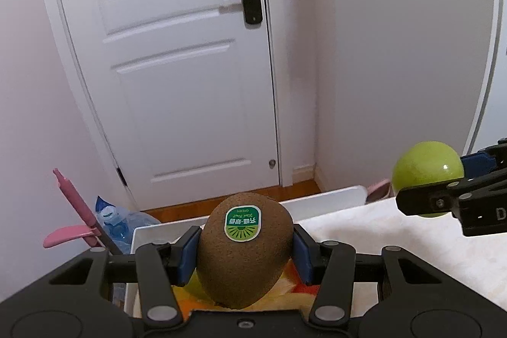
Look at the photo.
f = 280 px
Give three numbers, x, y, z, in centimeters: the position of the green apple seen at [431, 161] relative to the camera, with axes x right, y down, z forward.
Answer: (11.9, -0.4, 15.5)
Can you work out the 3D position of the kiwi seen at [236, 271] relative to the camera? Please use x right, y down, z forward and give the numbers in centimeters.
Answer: (-0.5, 4.6, 12.0)
